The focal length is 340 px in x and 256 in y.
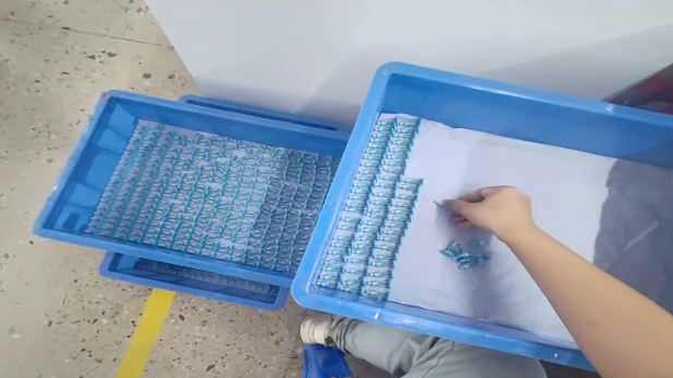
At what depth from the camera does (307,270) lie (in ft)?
1.228

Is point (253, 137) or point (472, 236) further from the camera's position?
point (253, 137)

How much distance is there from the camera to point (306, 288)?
1.205 ft

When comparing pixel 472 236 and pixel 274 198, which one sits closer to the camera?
pixel 472 236

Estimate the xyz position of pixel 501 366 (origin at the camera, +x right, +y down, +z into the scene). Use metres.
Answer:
(0.216, 0.308, 0.423)

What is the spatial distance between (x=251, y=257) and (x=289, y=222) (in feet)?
0.430

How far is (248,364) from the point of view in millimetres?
862

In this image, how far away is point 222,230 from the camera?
750 mm

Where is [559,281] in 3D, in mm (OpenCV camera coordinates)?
(221, 123, 340)

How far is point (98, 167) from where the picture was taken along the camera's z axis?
75.2cm

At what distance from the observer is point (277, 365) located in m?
0.871

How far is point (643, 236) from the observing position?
21.18 inches

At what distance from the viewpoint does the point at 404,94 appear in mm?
561

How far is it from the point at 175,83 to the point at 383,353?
120.7cm

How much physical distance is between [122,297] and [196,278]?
0.307 m

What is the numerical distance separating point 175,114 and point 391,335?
0.760 m

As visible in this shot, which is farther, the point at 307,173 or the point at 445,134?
the point at 307,173

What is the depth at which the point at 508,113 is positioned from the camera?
55.4cm

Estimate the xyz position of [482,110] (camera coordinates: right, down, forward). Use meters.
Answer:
(0.214, -0.149, 0.552)

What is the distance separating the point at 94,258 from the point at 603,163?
1259 millimetres

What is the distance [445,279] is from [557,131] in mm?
345
